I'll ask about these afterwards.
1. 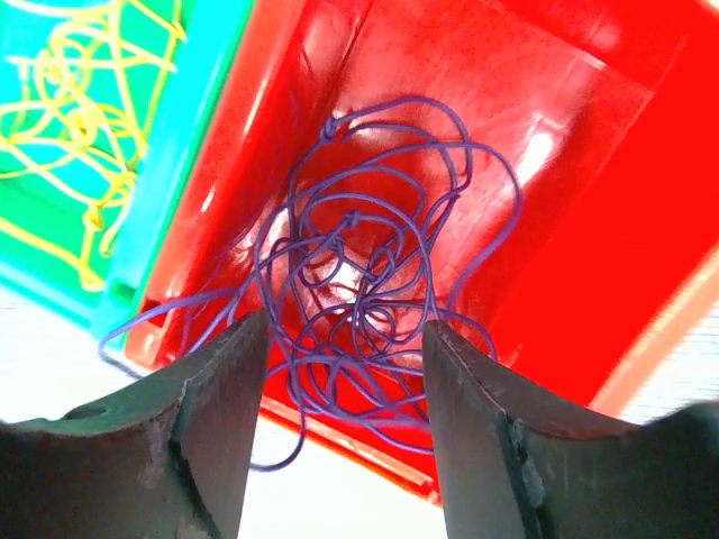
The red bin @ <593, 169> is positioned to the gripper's right.
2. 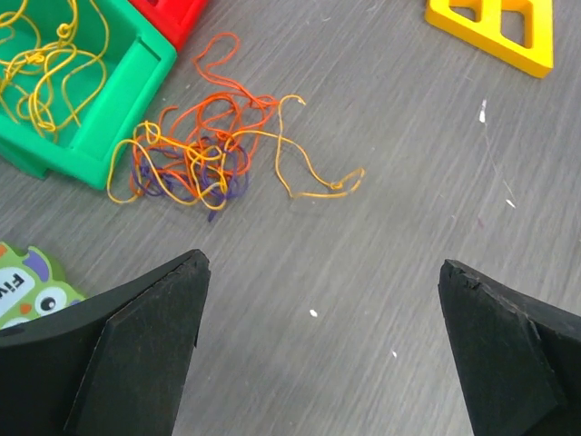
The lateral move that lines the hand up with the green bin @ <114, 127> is 5 inches left.
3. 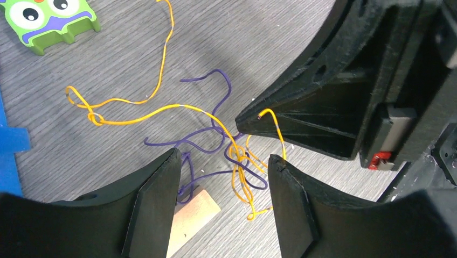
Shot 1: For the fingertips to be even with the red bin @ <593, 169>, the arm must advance 2 inches.
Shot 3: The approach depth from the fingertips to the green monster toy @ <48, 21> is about 3 inches.
